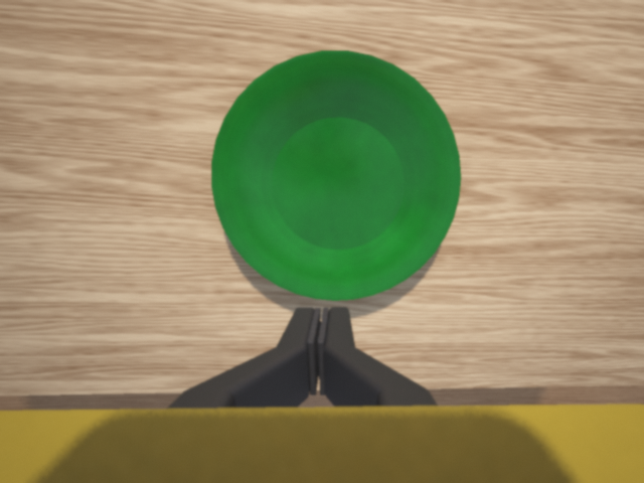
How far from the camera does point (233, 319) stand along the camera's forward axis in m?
0.316

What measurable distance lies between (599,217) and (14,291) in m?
0.542

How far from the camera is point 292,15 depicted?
227mm

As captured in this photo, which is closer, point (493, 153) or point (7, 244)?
point (493, 153)

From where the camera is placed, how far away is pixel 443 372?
33.3 cm

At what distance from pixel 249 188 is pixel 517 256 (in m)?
0.257

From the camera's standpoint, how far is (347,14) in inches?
8.83

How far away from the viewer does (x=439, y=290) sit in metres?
0.298

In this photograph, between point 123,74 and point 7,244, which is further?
point 7,244

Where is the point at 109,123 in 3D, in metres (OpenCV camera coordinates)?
(-0.159, -0.090, 0.258)

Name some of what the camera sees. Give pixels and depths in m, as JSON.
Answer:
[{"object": "plate", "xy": [335, 175], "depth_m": 0.260}]

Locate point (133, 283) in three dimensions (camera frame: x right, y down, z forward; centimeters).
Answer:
(-16.8, 3.8, 30.5)

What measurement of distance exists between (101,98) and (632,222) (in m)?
0.471

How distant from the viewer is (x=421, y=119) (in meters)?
0.230

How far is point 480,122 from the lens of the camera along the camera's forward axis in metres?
0.244

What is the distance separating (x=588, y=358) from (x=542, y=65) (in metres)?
0.318

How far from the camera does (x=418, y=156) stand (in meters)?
0.246
